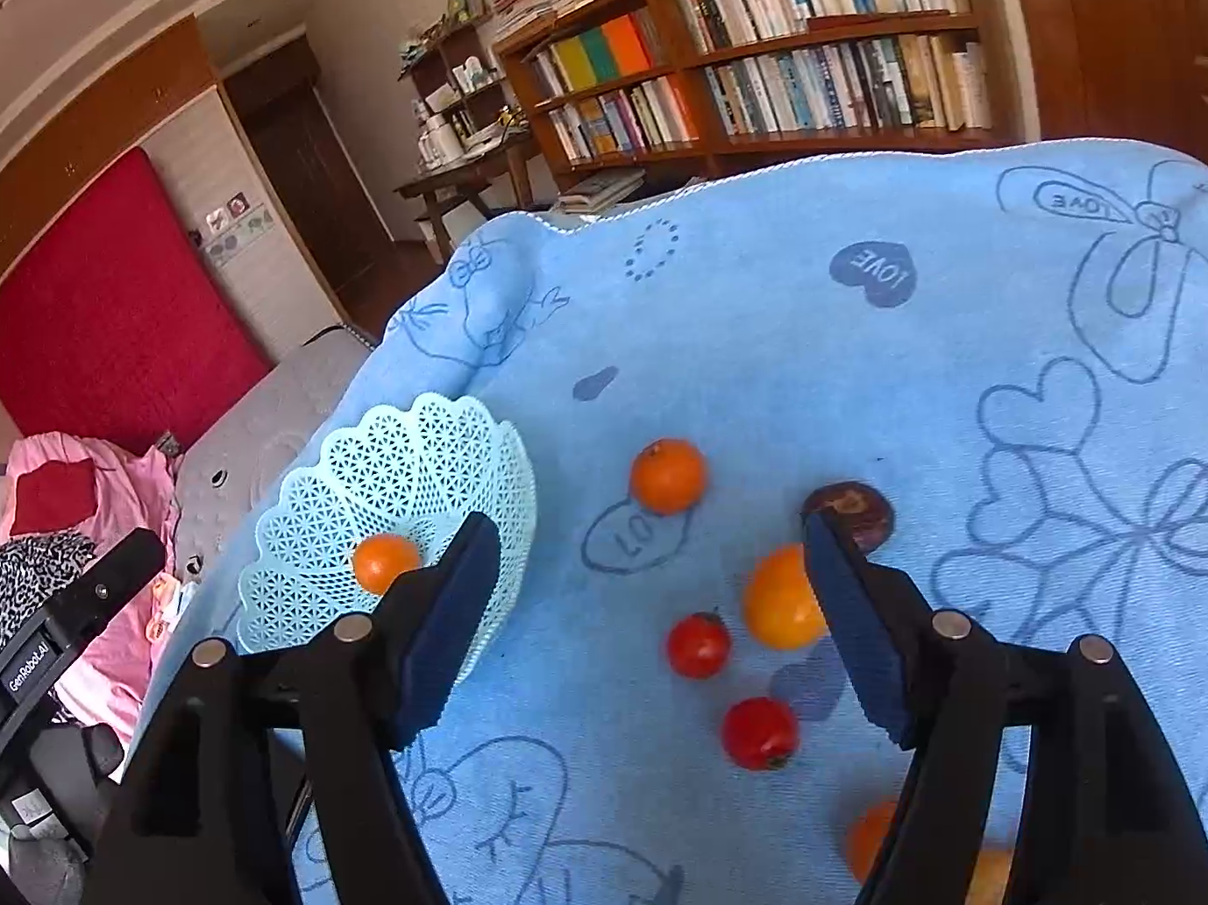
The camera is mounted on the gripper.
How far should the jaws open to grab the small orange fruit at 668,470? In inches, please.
1.5 in
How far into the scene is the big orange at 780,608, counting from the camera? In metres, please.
0.188 m
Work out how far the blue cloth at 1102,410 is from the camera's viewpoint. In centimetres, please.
20.4 cm
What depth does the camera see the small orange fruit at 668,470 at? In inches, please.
10.4 in
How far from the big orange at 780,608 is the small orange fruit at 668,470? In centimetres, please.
9.6 cm
